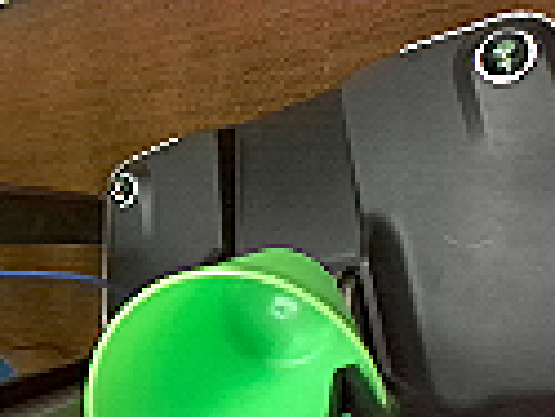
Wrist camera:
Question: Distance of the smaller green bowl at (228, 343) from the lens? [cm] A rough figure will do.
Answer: about 18 centimeters

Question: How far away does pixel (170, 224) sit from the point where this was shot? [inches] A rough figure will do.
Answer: about 23 inches

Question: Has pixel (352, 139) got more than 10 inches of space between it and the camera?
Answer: yes

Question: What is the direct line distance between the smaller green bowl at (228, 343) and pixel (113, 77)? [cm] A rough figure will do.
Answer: about 90 centimeters

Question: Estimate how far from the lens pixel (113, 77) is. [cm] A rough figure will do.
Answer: about 93 centimeters

